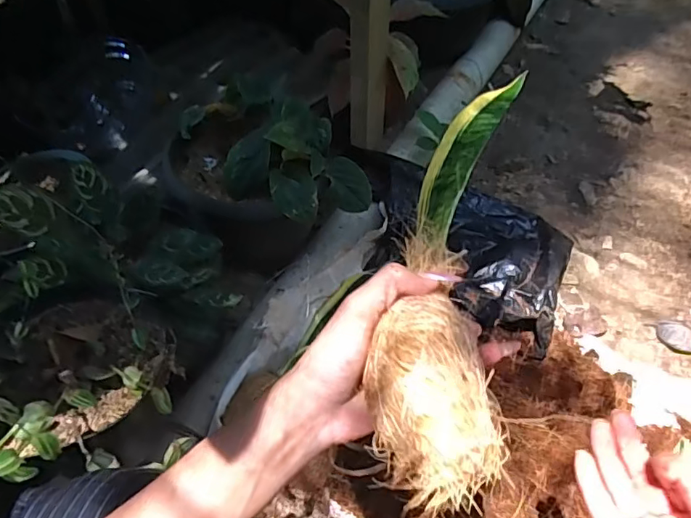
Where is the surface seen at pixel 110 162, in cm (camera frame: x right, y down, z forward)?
(-43.0, -17.7, 95.9)

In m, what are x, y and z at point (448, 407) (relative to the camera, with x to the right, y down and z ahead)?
(0.046, 0.066, 0.232)

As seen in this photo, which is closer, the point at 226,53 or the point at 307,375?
the point at 307,375

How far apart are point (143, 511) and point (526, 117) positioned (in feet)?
3.898

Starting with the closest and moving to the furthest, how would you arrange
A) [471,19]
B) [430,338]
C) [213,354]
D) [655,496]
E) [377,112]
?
[430,338] → [655,496] → [213,354] → [377,112] → [471,19]

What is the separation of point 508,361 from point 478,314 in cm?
8.3

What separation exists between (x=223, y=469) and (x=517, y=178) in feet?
3.238

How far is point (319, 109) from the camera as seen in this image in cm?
98.8

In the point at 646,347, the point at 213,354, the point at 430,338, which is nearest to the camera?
the point at 430,338

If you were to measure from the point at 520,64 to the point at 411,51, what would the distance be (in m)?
0.558

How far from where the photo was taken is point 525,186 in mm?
1099

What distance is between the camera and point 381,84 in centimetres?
92.3

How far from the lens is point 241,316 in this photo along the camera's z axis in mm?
770

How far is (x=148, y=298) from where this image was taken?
18.90 inches

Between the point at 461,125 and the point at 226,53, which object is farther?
the point at 226,53

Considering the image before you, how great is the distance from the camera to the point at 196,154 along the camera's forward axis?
769mm

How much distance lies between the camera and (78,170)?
0.596m

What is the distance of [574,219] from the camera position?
1.040 meters

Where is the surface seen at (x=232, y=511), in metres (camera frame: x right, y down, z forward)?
(-0.056, 0.126, 0.258)

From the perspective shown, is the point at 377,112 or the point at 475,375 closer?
the point at 475,375

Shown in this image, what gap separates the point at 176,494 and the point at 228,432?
0.036m

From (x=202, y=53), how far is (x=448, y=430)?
115.1 cm

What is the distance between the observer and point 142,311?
0.478m
